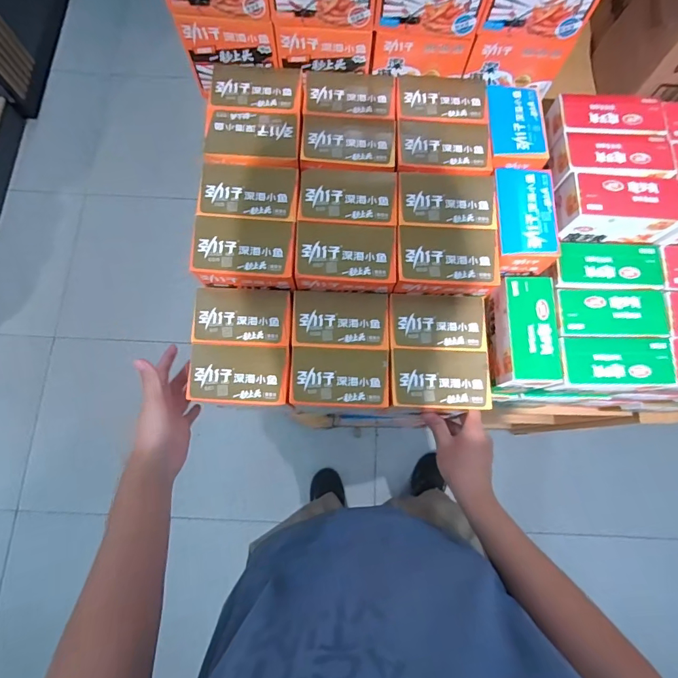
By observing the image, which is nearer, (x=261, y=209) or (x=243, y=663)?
(x=243, y=663)

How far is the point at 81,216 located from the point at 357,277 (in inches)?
64.70

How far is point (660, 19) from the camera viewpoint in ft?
1.735

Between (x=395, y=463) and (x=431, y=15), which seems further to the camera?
(x=395, y=463)

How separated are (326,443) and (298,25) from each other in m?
1.237

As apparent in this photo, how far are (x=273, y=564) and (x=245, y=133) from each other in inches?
20.33

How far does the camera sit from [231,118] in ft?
1.780

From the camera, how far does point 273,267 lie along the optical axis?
495 mm

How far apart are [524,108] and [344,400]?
0.455 m

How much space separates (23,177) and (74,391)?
967 mm

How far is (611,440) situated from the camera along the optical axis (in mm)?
1637

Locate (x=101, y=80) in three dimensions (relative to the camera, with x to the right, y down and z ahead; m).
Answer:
(-1.134, -1.234, 2.014)

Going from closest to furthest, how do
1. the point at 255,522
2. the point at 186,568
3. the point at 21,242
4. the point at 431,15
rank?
1. the point at 431,15
2. the point at 186,568
3. the point at 255,522
4. the point at 21,242

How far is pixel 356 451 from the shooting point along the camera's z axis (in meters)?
1.489

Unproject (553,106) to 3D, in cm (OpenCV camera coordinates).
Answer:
(29.7, -32.1, 58.3)

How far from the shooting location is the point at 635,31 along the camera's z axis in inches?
22.43

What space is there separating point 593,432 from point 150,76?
8.714 feet

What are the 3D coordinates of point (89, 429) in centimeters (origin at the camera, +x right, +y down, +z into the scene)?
(-97.9, 35.5, 165.7)

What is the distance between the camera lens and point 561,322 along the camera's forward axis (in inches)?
20.89

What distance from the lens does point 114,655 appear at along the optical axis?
37.9 cm

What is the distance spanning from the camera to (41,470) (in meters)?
1.533

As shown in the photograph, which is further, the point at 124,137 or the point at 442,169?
the point at 124,137

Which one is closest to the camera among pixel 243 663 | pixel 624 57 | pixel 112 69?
pixel 243 663
